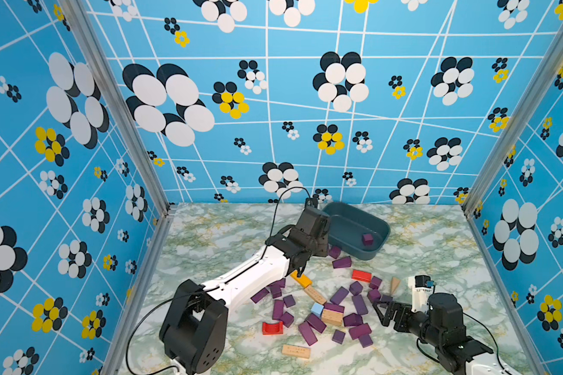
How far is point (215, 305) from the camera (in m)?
0.486
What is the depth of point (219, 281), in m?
0.533
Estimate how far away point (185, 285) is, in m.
0.512
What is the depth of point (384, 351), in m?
0.883
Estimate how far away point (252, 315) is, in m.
0.955
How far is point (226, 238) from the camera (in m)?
1.146
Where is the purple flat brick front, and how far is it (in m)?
(355, 331), 0.917 m
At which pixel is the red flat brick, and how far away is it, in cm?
(365, 276), 101.4 cm
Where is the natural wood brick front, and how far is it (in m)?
(291, 350), 0.871 m
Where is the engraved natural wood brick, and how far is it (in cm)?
(313, 294), 98.0 cm
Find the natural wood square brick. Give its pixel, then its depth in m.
(329, 317), 0.918 m
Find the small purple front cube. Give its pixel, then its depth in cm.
(338, 337), 89.9 cm
